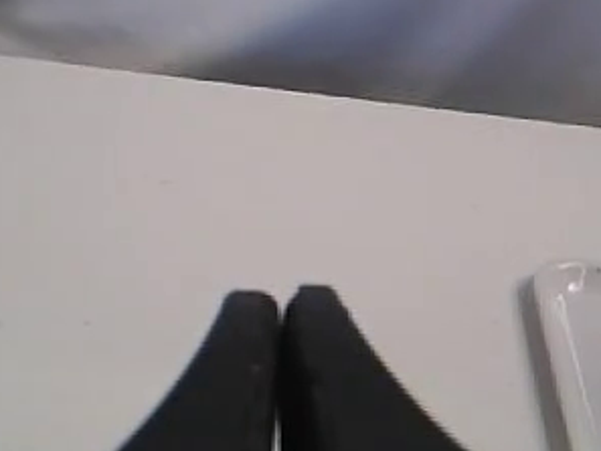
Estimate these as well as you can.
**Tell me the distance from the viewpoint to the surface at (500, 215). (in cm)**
Around 61.6 cm

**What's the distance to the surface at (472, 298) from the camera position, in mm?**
Around 540 mm

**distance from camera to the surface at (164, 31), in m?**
Around 0.898 m

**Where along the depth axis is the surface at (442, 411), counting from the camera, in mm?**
Around 464 mm

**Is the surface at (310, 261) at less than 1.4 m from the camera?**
Yes

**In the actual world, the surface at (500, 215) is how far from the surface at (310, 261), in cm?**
Around 13.5 cm

